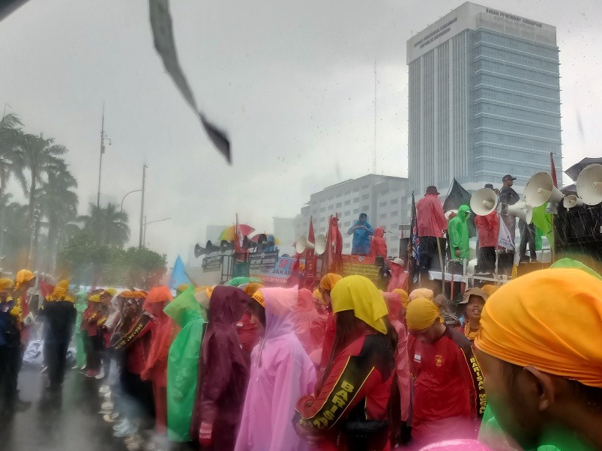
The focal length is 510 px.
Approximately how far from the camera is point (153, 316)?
6675 millimetres

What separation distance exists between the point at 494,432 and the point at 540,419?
4.65 ft

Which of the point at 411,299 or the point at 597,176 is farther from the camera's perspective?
the point at 597,176

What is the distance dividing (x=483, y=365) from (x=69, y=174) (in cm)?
371

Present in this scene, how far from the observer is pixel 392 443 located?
9.99ft

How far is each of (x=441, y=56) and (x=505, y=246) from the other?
3529 cm

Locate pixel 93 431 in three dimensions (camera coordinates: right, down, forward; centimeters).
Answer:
(-285, 283, 701)

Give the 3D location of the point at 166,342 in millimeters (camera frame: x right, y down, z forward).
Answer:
(-1582, 1385, 6034)

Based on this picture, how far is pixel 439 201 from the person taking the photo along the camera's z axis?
446 inches

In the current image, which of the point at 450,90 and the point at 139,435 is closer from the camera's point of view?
the point at 139,435

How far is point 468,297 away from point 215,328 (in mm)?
2571

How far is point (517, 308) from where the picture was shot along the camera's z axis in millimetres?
1011

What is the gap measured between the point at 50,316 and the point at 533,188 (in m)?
9.24

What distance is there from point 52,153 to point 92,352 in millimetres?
9167

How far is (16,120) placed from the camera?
7.69ft

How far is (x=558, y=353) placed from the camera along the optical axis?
95cm

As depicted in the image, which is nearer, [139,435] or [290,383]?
[290,383]

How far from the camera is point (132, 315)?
27.4 ft

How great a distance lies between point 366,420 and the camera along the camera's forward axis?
2560 millimetres

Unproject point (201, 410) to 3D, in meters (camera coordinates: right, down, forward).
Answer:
(-0.85, 1.57, 4.33)

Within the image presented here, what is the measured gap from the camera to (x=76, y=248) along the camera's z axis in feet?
32.6

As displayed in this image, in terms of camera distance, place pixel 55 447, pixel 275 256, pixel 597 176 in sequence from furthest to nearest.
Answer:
pixel 275 256 → pixel 597 176 → pixel 55 447

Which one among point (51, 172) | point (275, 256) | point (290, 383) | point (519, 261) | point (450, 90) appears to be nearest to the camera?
point (290, 383)
